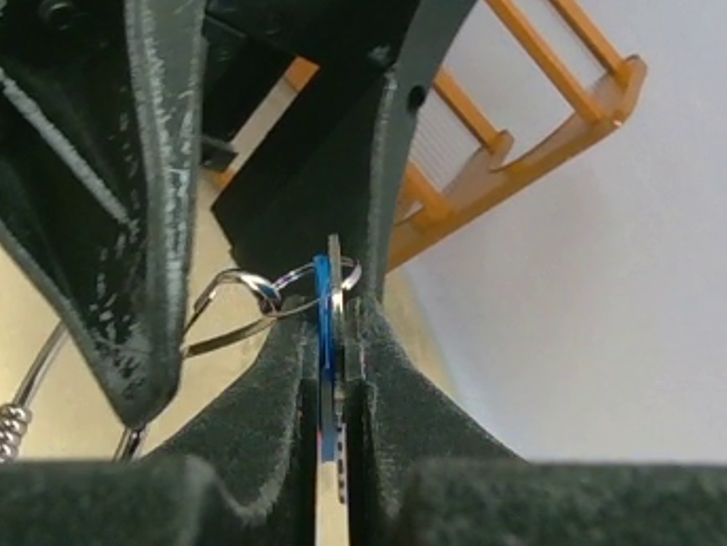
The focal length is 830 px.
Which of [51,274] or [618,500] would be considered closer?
[618,500]

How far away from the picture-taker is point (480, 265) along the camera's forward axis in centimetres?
78.4

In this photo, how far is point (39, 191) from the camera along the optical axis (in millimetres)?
166

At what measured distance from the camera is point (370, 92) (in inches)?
7.92

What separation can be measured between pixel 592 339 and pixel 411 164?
0.24 meters

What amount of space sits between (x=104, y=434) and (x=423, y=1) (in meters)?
0.41

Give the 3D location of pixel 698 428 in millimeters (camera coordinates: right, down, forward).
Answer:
(266, 123, 673)

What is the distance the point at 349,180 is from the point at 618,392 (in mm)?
571

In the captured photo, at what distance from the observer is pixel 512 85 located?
0.72 m

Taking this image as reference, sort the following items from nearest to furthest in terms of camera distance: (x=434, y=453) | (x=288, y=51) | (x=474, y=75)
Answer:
(x=434, y=453) < (x=288, y=51) < (x=474, y=75)

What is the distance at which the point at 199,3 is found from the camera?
148mm

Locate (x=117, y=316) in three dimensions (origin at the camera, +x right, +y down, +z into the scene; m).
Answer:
(-0.044, 0.008, 0.147)

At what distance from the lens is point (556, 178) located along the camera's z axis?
2.381 ft

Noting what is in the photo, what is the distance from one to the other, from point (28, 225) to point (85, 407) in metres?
0.39

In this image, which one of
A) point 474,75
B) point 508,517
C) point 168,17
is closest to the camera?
point 508,517

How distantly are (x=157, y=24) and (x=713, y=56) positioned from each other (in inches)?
23.23

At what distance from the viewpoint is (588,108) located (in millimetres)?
514

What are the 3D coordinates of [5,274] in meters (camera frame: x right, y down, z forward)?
(-0.231, 0.000, 0.529)

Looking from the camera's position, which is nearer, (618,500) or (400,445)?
(618,500)

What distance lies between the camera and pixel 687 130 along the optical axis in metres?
0.65

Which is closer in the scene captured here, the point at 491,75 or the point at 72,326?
the point at 72,326

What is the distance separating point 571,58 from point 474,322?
11.76 inches

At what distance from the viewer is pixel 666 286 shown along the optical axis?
67.6 centimetres
